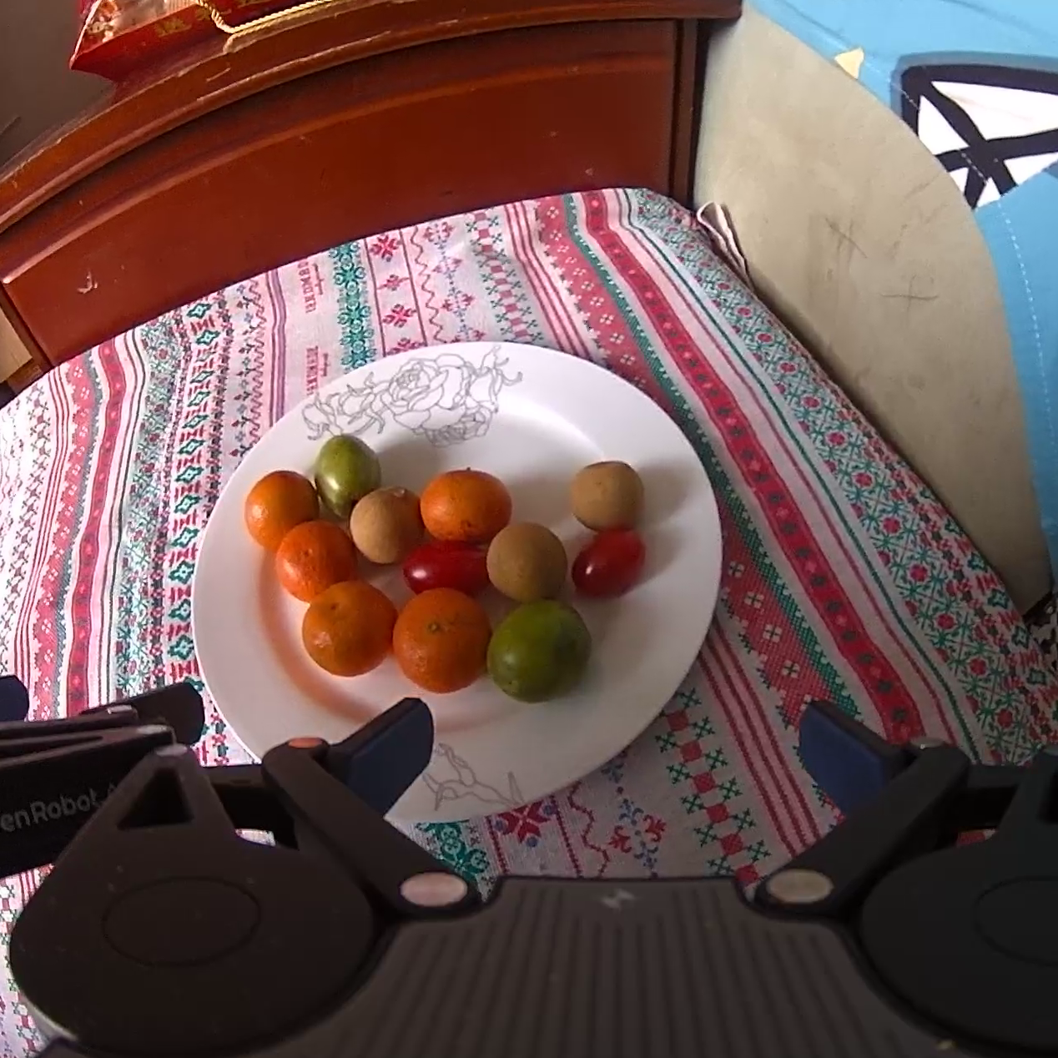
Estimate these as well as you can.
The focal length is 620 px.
Which direction, left or right, in the image should the brown kiwi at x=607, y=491 be carried to place it onto the orange at x=440, y=634? left
If pixel rows were numbered from the bottom of the photo upward, which of the green fruit at x=538, y=653 or the brown kiwi would sit on a lower-numbered row? the green fruit
